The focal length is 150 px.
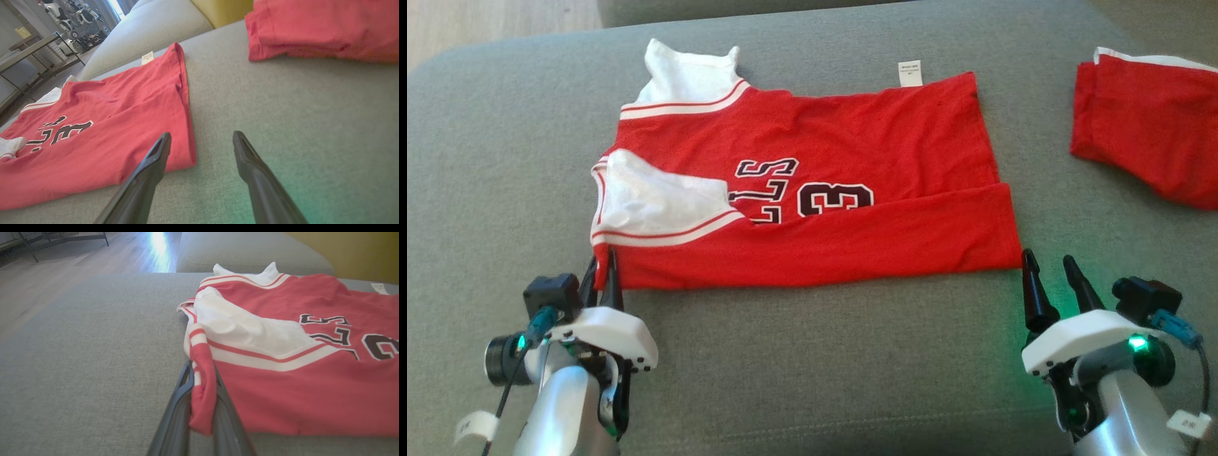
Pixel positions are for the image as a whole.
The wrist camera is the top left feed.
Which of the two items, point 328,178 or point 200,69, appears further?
point 200,69

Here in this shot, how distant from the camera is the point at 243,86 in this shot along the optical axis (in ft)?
0.569

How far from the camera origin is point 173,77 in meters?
0.212

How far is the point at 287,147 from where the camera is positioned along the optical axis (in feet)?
0.399

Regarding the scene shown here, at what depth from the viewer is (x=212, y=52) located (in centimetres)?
24.5

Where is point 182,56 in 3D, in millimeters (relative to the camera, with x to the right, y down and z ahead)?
(-30, -116, 262)

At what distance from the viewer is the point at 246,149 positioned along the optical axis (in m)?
0.090

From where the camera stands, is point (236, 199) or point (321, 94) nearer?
point (236, 199)

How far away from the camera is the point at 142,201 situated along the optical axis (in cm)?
6.6

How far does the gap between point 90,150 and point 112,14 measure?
3802mm

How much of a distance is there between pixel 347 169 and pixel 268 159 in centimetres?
5.1

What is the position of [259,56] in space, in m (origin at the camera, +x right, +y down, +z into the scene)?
(0.073, -0.084, 0.188)

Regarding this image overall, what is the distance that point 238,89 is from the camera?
0.172m

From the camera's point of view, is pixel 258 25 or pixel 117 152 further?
pixel 258 25

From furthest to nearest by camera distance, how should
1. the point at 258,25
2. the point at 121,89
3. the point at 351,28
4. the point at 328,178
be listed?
the point at 121,89 → the point at 258,25 → the point at 351,28 → the point at 328,178

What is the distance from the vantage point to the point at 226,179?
0.398 ft

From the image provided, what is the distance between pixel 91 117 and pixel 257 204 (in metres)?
0.242

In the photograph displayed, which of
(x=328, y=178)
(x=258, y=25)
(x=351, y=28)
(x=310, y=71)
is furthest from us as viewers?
(x=258, y=25)

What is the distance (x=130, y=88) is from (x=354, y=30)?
25.8 cm

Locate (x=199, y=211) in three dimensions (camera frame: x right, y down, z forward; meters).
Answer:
(0.000, 0.065, 0.114)

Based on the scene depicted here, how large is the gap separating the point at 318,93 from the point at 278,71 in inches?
1.96

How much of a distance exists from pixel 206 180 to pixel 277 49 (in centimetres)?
16.0

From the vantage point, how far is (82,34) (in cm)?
258.3
